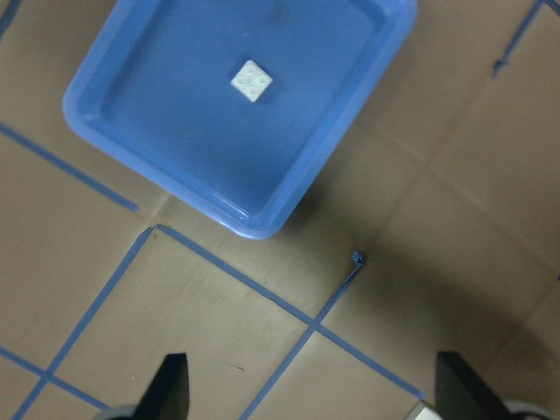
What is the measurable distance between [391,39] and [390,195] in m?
0.180

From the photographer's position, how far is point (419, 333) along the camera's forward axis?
0.545 meters

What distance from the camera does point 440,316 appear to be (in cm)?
54.4

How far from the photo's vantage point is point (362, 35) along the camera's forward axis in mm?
468

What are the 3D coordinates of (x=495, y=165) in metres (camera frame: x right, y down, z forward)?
(0.271, -0.058, 0.515)

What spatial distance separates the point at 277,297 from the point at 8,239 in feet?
1.065

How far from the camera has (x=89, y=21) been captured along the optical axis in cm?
43.8

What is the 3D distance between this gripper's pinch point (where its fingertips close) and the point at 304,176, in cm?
31.7

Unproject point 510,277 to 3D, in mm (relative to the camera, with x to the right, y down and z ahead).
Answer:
(307, 89, 544)

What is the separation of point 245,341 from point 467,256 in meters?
0.310

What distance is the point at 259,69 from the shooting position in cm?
44.4

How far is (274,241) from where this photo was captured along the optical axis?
19.76 inches

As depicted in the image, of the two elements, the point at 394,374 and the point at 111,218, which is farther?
the point at 394,374

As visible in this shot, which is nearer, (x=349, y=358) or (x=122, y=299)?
(x=122, y=299)

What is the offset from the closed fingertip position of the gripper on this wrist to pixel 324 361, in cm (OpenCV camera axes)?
(4.3, 14.2, 37.8)

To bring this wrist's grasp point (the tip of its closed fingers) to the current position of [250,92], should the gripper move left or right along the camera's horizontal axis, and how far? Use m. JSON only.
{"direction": "left", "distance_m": 0.047}

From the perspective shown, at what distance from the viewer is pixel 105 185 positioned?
0.470 metres

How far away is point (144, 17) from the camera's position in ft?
1.434

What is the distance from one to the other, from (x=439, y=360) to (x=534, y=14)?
1.683 ft

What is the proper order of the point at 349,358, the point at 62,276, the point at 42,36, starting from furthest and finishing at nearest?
the point at 349,358
the point at 62,276
the point at 42,36

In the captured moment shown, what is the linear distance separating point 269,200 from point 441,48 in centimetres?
27.2

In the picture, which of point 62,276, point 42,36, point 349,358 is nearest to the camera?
point 42,36

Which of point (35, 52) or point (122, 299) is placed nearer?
point (35, 52)

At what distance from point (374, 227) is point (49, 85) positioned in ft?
1.343

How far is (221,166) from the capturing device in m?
0.478

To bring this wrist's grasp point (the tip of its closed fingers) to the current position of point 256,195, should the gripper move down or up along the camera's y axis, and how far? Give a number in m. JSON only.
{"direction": "up", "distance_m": 0.077}

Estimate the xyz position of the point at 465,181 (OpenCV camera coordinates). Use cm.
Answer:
(23.3, -3.8, 51.4)
